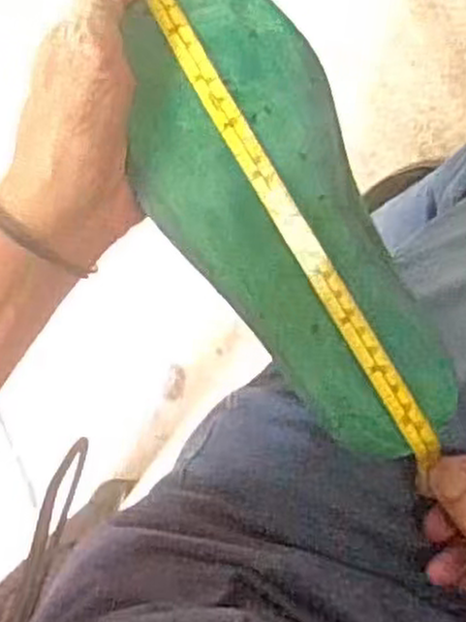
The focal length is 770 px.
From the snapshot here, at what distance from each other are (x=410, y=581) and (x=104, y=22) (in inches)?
11.61

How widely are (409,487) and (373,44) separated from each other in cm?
66.1

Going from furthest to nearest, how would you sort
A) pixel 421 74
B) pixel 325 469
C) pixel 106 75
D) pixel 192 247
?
1. pixel 421 74
2. pixel 325 469
3. pixel 192 247
4. pixel 106 75

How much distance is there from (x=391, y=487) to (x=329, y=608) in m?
0.07

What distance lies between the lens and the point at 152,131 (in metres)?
0.34

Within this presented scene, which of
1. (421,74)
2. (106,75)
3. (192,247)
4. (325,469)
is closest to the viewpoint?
(106,75)

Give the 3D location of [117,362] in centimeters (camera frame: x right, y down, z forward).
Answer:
(-14.5, 6.4, 98.2)

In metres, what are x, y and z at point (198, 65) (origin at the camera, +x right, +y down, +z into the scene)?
(-0.016, -0.109, 0.337)

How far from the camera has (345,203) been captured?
346mm

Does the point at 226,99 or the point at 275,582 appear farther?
the point at 275,582

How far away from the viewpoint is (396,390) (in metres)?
0.35

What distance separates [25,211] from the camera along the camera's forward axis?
0.32 metres

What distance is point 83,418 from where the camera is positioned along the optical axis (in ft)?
3.24

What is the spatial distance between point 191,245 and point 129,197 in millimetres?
35

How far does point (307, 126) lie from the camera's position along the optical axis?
34.1cm

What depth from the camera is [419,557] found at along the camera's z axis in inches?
15.22

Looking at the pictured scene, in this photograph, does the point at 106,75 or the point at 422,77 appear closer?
the point at 106,75

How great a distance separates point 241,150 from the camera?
1.105 feet

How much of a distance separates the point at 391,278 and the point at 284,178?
68 mm

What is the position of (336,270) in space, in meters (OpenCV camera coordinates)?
(0.047, -0.018, 0.346)

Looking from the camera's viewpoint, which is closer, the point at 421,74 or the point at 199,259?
the point at 199,259

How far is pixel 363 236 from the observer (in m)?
0.35

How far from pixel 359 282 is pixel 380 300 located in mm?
14
